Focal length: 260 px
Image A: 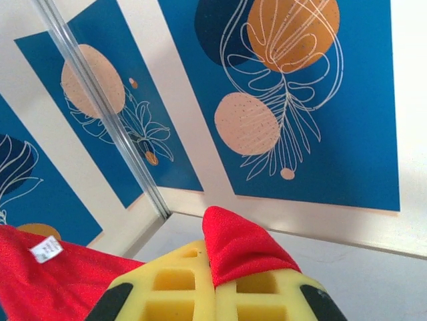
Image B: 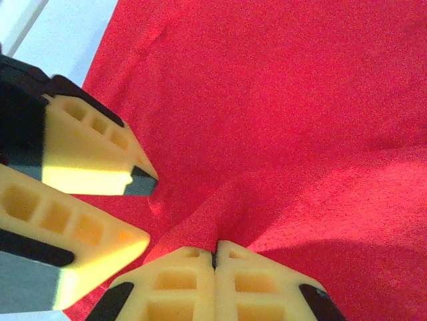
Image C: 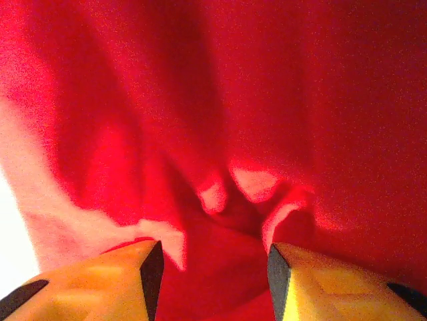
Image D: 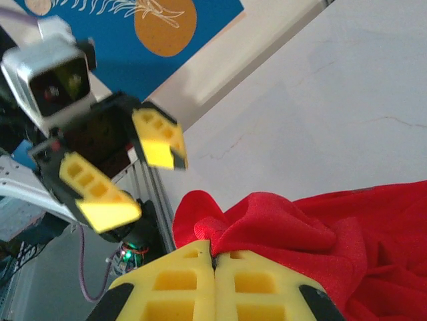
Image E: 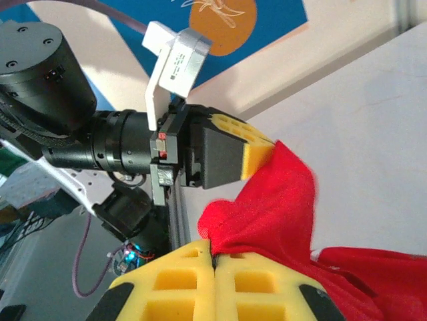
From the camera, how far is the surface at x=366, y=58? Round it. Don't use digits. Sixty-four centimetres.
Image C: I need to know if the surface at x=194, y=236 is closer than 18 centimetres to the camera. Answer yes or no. Yes.
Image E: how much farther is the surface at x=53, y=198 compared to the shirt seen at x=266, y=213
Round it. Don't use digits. Sixty-six centimetres.
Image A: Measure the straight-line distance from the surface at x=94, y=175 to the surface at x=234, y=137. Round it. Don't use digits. Fifty-one centimetres.
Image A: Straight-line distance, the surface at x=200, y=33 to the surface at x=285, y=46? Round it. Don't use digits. Nineteen centimetres.
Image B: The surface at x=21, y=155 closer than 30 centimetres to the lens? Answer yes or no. Yes.
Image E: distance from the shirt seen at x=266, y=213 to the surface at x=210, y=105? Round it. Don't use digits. Sixty-five centimetres.
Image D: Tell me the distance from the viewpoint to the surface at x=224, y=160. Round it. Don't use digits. Fifty-eight centimetres.
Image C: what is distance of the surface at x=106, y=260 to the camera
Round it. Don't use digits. Seven centimetres.
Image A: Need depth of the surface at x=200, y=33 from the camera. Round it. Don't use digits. Fifty-six centimetres.
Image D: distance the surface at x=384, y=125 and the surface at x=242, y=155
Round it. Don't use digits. Twenty-six centimetres.
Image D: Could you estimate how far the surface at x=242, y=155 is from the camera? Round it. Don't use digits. Fifty-six centimetres.
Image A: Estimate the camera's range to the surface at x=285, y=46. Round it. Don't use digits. Forty-eight centimetres.
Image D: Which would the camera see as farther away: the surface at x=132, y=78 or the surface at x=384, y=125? The surface at x=132, y=78.
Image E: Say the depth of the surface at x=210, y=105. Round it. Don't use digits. Seventy-two centimetres.
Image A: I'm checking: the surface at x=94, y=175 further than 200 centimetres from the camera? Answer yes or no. No.
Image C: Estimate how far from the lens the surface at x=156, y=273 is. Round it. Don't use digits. Nine centimetres.
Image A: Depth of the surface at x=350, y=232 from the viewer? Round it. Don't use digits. Sixty-five centimetres.
